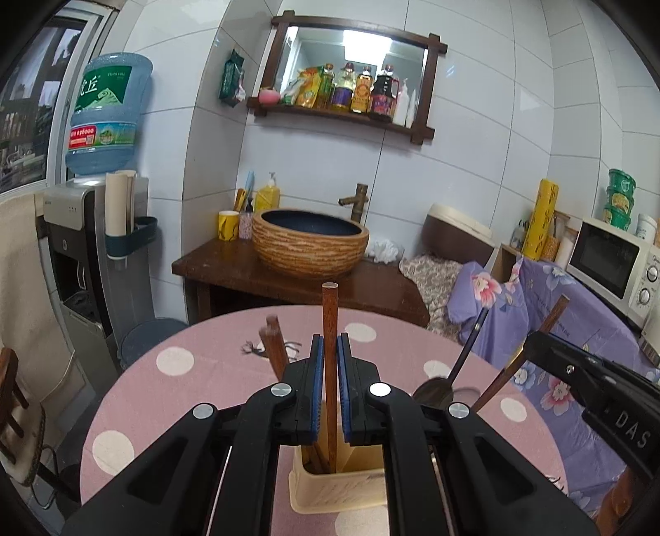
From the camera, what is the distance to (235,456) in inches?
1.87

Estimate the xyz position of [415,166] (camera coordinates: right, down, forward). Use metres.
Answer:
(0.351, -0.458, 0.943)

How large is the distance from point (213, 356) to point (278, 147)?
87.5 cm

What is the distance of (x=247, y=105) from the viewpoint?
2.774 feet

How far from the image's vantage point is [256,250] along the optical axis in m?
0.746

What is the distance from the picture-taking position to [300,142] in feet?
3.061

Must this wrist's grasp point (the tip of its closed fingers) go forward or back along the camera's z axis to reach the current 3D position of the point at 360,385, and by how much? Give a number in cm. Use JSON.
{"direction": "back", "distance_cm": 4.8}

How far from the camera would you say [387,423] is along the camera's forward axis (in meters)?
0.065

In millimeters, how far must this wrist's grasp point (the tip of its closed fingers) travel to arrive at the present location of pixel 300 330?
393

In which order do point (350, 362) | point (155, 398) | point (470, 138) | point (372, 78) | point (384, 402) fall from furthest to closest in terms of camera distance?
point (470, 138), point (372, 78), point (155, 398), point (350, 362), point (384, 402)

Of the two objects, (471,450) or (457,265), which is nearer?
(471,450)

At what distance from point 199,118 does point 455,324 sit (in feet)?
3.271

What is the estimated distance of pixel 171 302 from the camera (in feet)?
2.619

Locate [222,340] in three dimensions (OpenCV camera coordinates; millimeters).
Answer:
(-202, 119, 433)

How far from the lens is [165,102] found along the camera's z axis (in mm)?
524

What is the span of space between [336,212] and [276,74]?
68.7 cm

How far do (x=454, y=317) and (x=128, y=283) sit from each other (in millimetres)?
1012

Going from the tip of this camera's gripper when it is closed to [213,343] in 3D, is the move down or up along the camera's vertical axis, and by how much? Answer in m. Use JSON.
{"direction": "down", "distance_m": 0.088}

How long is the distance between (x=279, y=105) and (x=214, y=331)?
842 millimetres

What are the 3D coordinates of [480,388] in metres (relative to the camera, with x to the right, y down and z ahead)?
(0.305, 0.227, 0.414)

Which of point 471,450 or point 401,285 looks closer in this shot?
point 471,450

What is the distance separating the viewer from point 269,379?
1.231ft

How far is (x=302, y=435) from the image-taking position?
0.064m

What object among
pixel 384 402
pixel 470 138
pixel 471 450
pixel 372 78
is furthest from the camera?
pixel 470 138

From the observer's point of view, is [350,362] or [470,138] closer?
[350,362]

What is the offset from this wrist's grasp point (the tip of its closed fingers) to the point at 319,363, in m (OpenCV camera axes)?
(-0.004, 0.000, -0.033)

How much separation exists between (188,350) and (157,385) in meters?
0.097
